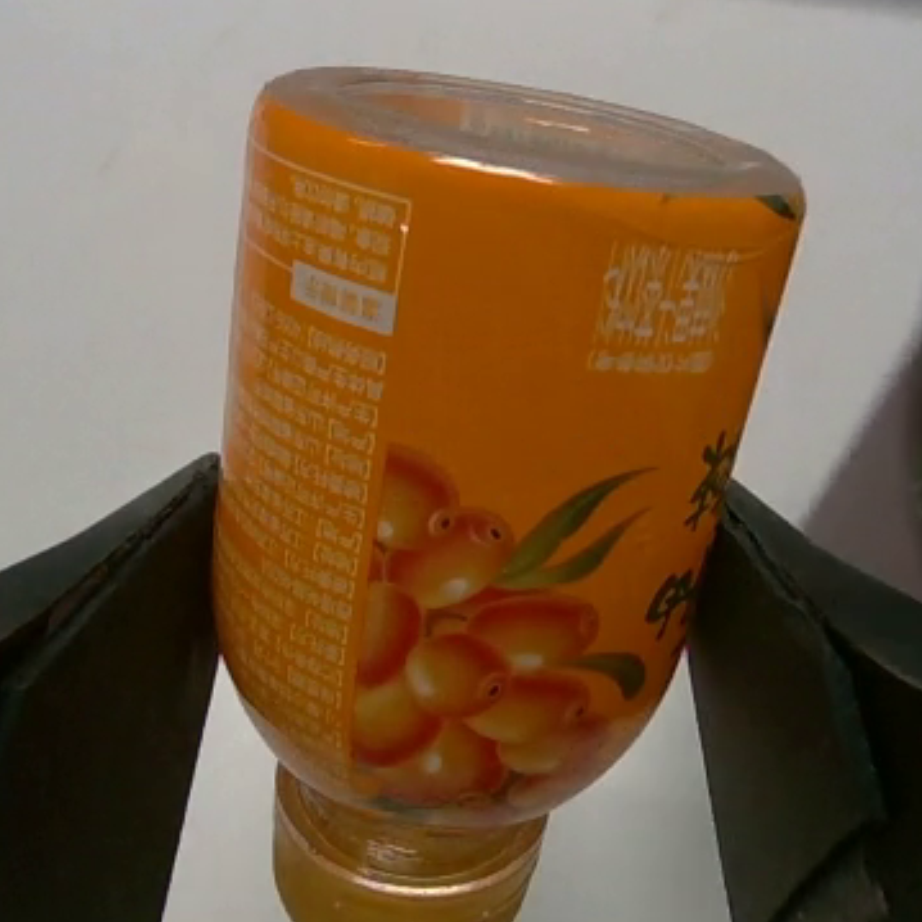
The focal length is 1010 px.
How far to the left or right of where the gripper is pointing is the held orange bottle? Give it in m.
right 0.004 m
